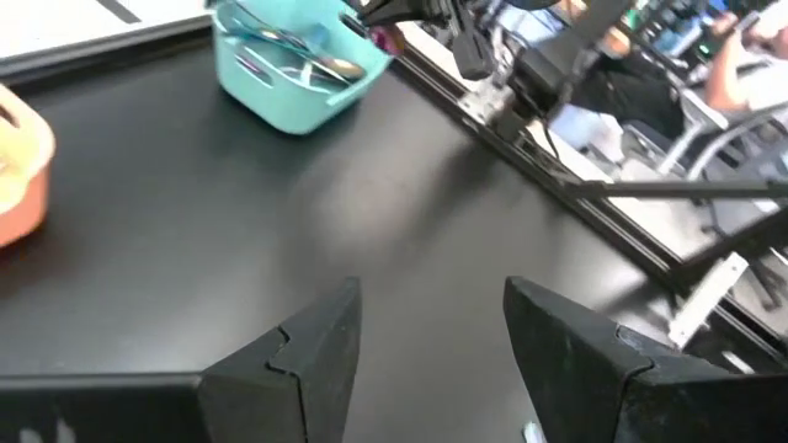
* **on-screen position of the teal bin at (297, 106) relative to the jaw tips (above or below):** above
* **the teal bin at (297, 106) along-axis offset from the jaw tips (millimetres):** 325
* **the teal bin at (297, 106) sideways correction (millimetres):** 114 to the left
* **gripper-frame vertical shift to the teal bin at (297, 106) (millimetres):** 31 up
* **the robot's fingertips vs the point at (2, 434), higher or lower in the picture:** higher
